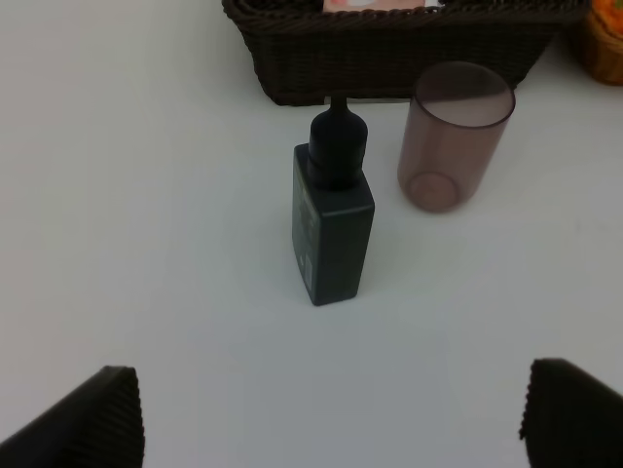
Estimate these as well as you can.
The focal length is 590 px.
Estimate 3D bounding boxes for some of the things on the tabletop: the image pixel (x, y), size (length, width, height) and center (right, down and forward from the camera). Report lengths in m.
black rectangular bottle: [333, 212], [0.058, 0.037, 0.139], [0.011, -0.013, 0.372] m
pink translucent cup: [459, 113], [0.064, 0.057, 0.103], [0.100, -0.062, 0.436] m

